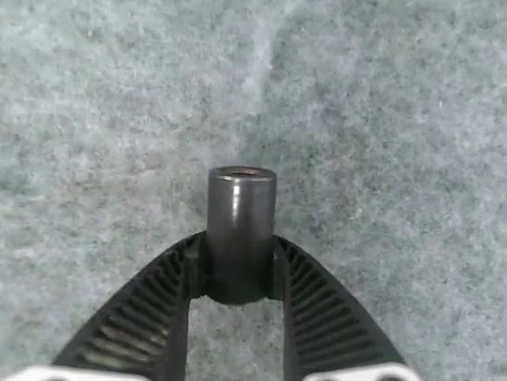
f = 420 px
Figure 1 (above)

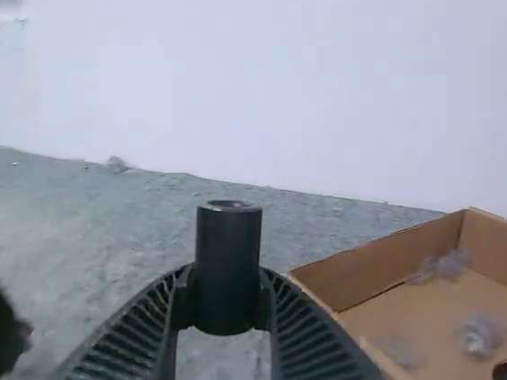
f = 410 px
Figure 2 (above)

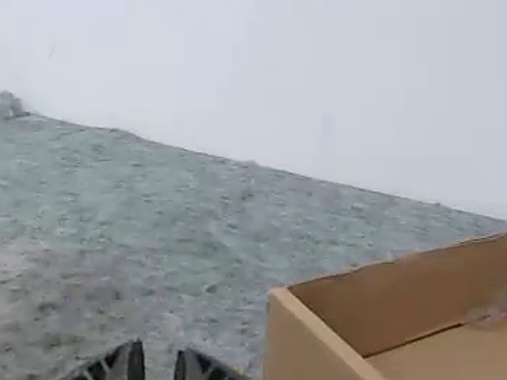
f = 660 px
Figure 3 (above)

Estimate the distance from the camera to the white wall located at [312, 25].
Roughly 0.396 meters from the viewpoint.
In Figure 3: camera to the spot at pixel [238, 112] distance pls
Roughly 0.432 meters from the viewpoint.
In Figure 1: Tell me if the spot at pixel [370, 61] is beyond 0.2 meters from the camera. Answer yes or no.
no
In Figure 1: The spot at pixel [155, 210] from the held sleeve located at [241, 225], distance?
0.033 meters
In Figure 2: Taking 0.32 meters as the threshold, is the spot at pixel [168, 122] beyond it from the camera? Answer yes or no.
yes
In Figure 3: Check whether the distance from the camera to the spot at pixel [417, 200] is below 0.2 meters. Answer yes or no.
no
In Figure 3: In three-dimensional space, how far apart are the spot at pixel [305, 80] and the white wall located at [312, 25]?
I'd say 0.033 meters.
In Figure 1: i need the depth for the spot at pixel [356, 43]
It's 0.134 meters away.
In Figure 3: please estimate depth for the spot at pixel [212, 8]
That's 0.411 meters.
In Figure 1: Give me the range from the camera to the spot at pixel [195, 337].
I'd estimate 0.135 meters.
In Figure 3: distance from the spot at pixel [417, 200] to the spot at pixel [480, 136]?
The distance is about 0.053 meters.
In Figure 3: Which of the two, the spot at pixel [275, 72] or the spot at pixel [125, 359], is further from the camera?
I think the spot at pixel [275, 72].
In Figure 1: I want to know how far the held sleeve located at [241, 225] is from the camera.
Roughly 0.115 meters from the viewpoint.
